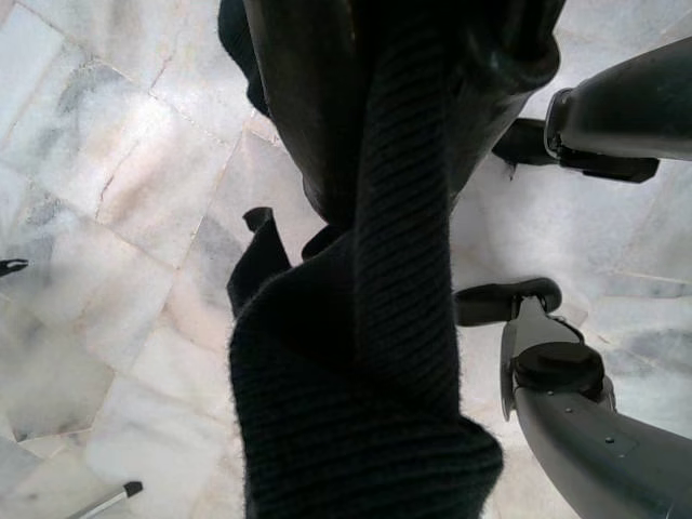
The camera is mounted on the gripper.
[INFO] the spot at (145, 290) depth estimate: 0.833 m
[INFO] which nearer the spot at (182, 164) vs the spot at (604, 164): the spot at (604, 164)
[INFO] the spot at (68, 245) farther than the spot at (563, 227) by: 0.149 m
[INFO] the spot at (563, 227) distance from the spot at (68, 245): 0.910 m
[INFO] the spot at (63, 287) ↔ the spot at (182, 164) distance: 0.363 m
